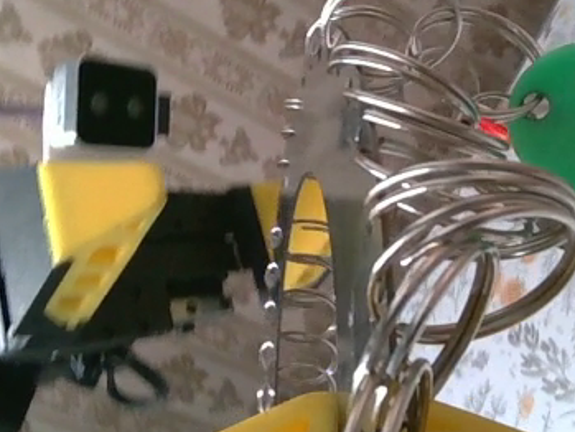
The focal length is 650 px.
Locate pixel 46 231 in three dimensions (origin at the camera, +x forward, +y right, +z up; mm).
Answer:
(209, -74, -5)

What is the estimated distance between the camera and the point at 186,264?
30.5cm

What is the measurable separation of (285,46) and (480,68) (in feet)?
0.83

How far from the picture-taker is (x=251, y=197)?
0.33 m

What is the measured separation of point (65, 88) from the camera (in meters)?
0.29

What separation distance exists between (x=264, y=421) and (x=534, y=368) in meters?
0.47

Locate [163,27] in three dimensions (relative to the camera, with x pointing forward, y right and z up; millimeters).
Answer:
(705, -134, 206)

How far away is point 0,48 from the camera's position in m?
0.68

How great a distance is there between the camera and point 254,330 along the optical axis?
81.2cm

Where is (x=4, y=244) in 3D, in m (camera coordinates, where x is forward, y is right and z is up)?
(0.230, -0.096, -0.009)

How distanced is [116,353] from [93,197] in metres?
0.12

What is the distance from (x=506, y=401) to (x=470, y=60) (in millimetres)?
444

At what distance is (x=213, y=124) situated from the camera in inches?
29.22

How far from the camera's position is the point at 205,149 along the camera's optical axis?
2.452ft

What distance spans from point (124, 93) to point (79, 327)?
0.379ft

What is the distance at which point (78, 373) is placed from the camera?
0.33 meters

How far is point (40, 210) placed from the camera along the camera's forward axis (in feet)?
0.70
